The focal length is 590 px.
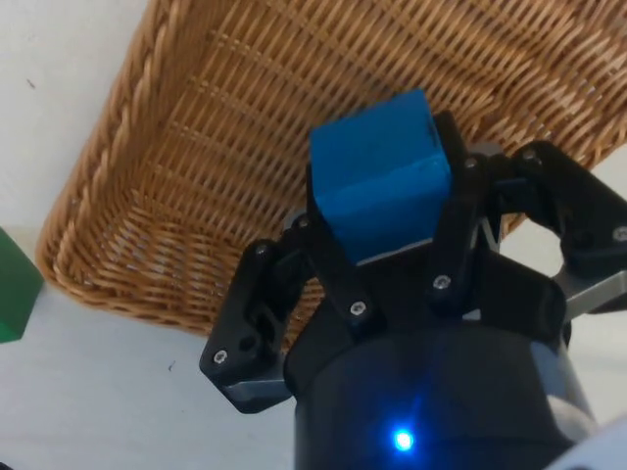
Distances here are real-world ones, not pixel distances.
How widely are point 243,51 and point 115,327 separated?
24.5cm

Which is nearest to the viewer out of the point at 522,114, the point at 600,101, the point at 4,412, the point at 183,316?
the point at 600,101

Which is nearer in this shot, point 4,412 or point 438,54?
point 438,54

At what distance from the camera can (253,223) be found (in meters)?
0.341

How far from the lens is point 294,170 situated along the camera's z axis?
12.46 inches

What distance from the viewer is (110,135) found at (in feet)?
0.783

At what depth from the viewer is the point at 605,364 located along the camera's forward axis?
0.478 metres

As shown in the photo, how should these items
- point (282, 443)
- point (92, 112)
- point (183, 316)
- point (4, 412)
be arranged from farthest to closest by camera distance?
point (282, 443)
point (4, 412)
point (183, 316)
point (92, 112)

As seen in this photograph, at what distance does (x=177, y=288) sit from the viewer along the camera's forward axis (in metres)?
0.332

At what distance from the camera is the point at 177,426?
535 millimetres

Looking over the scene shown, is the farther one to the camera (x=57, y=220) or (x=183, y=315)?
(x=183, y=315)

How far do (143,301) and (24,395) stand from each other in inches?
9.66

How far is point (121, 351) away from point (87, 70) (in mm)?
234

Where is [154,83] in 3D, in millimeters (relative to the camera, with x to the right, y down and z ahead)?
(-61, -62, 227)

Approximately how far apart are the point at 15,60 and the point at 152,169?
80 mm

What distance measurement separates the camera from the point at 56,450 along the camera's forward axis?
1.842 ft

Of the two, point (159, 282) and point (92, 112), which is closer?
point (92, 112)

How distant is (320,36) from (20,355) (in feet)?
1.122

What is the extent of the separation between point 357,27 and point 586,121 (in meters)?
0.110

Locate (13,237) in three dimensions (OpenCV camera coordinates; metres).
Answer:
(-0.184, -0.005, 0.367)

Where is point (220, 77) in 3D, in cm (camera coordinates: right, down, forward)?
(-4.4, -7.9, 28.0)

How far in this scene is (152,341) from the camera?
445 millimetres

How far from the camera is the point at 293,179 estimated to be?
32.1cm
